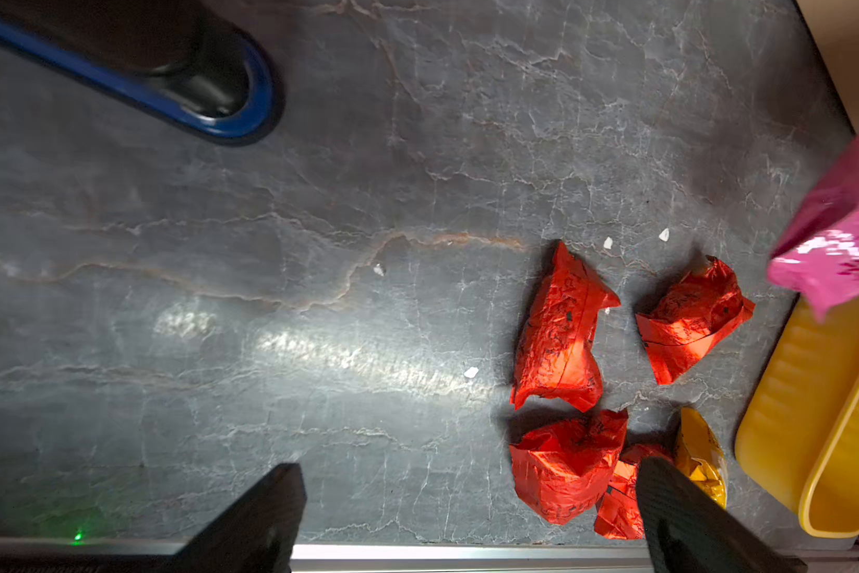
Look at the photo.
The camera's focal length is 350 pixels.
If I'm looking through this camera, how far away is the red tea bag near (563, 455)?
~8.3 in
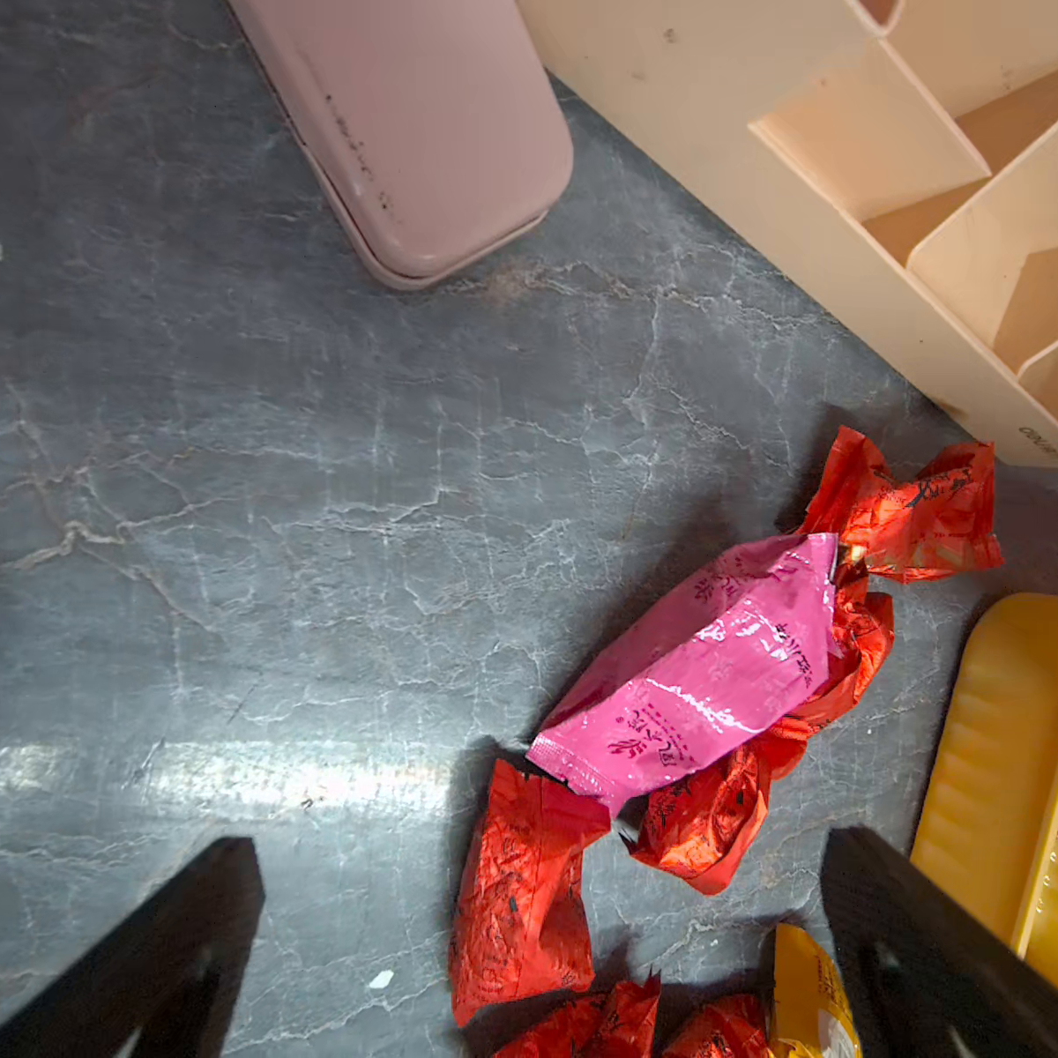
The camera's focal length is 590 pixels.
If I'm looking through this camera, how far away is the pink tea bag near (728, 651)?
~8.2 in
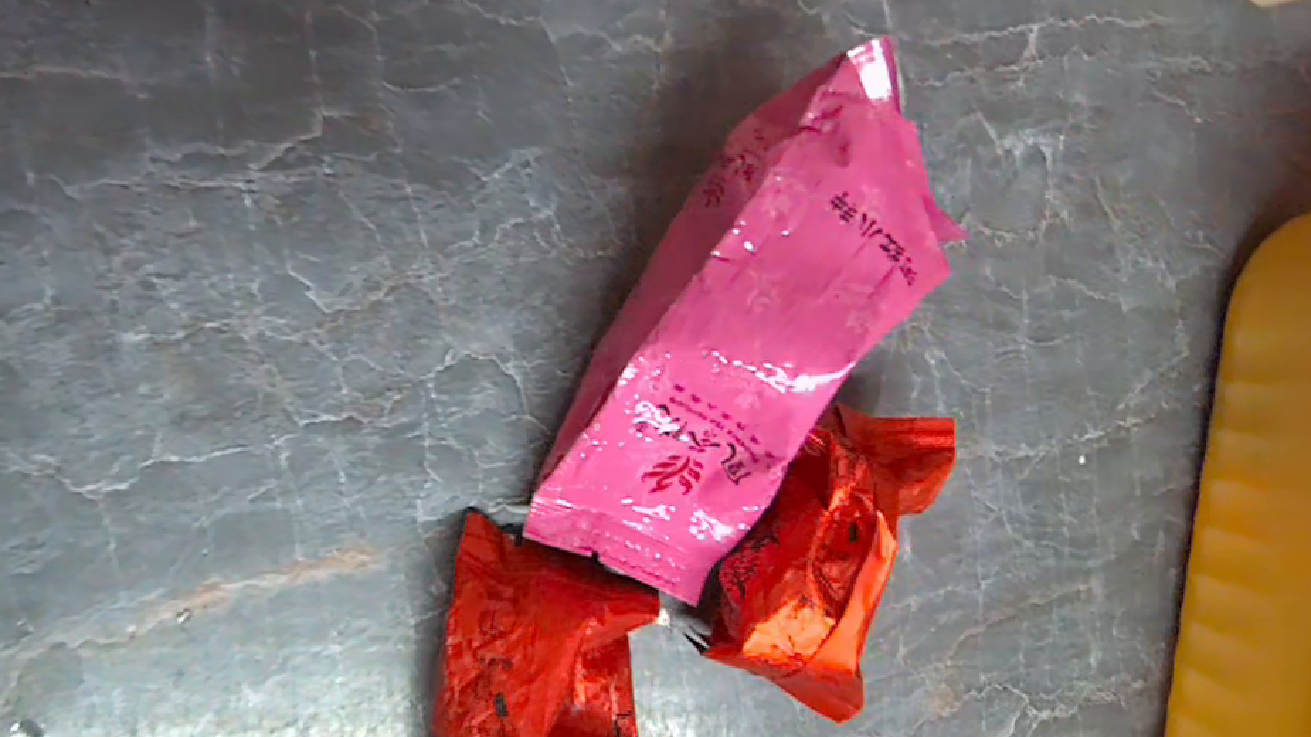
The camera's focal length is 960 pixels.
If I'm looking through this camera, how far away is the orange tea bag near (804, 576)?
~9.2 in
